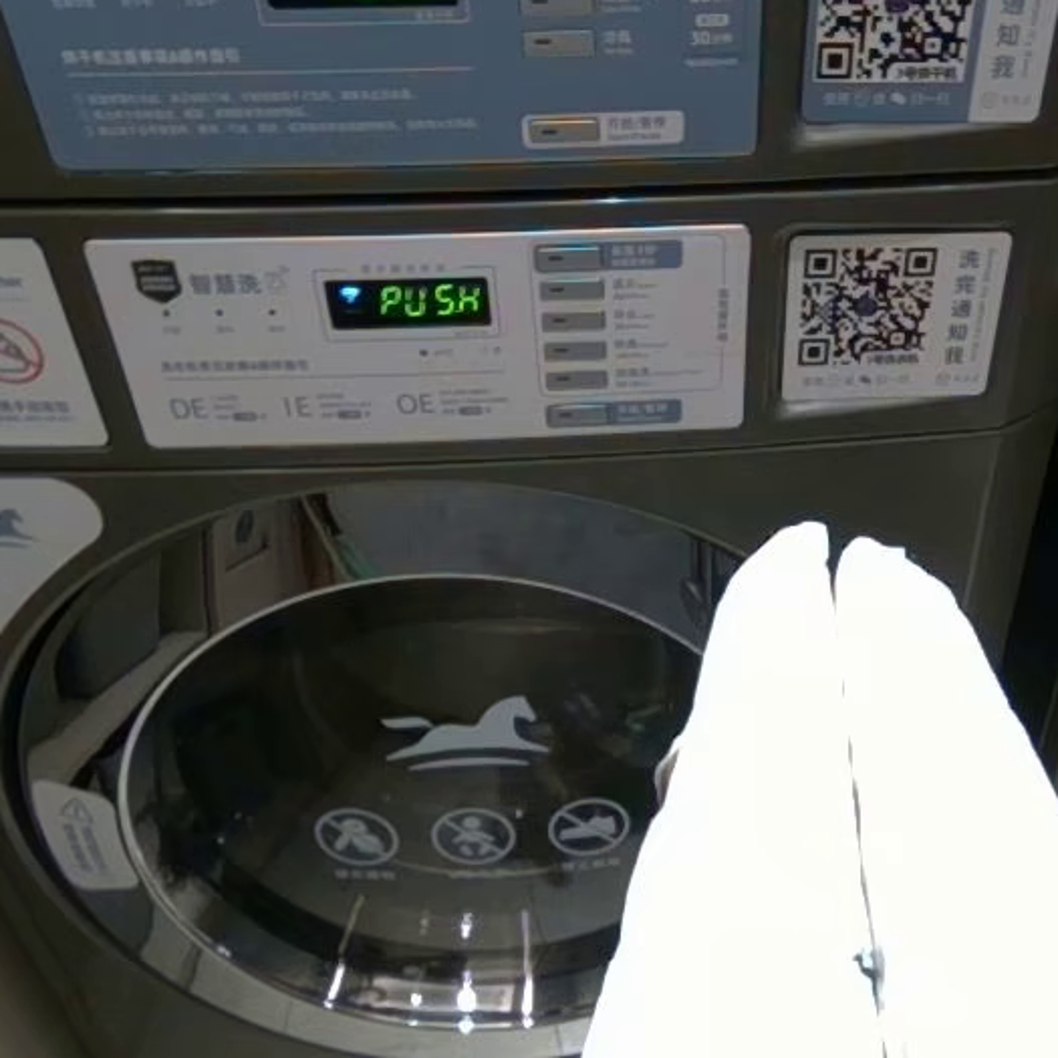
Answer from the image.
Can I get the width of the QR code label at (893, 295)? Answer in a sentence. The physical width of the QR code label at (893, 295) comes out to 0.098 m.
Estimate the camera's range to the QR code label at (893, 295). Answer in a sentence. The QR code label at (893, 295) has a depth from the camera of 0.604 m.
